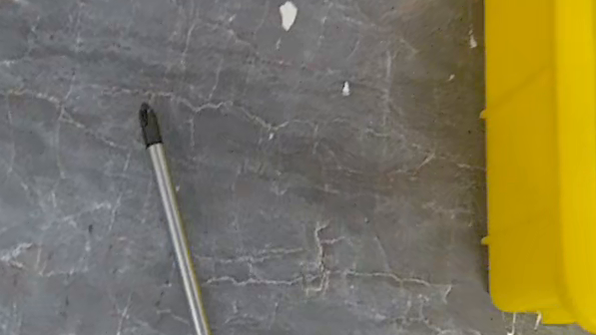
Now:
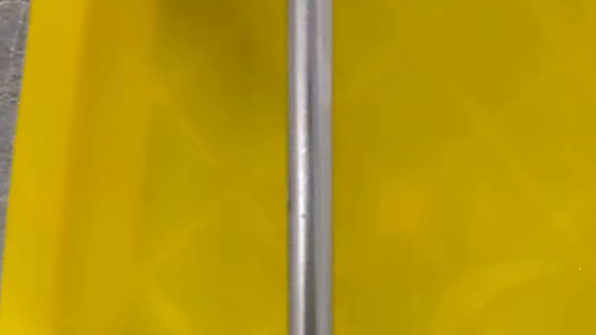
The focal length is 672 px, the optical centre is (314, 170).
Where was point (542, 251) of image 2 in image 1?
out of view
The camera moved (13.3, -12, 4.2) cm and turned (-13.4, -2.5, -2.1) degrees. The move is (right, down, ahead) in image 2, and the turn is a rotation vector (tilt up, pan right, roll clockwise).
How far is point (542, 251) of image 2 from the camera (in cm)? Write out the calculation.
In image 1: out of view, so can't triangulate
Depth by eye ≈ 20.1 cm
